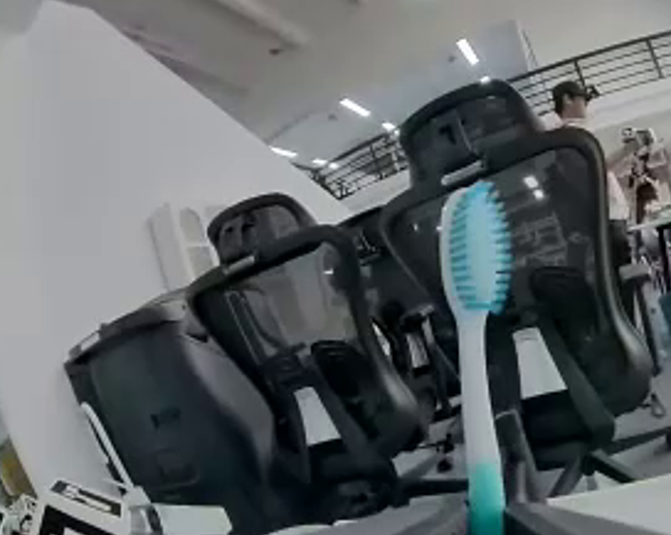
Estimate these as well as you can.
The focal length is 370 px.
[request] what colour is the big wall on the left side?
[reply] plain white
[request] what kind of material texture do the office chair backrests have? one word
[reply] mesh
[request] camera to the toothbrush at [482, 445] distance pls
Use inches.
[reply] 3.5 inches
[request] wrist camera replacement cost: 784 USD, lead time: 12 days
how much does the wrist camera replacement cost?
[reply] The wrist camera replacement costs 784 USD.
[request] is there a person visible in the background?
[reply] yes, at the upper right
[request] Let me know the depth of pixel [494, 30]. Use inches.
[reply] 199.0 inches
